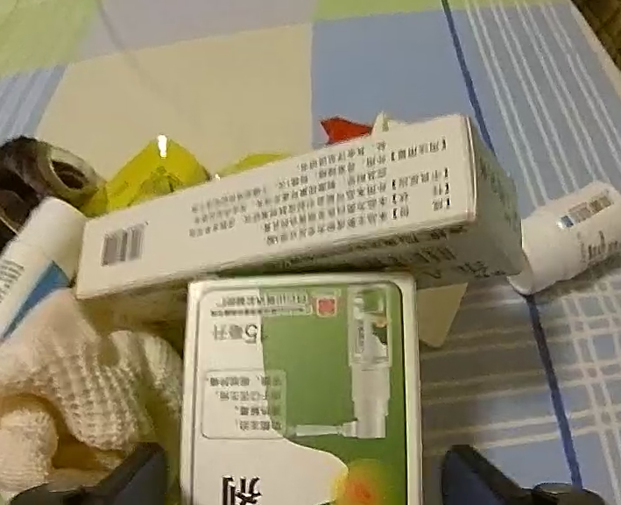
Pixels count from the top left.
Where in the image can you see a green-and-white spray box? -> <305, 421>
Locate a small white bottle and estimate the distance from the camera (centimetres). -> <572, 232>, 21.2 cm
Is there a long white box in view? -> Yep.
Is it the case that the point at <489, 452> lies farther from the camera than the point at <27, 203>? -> Nope.
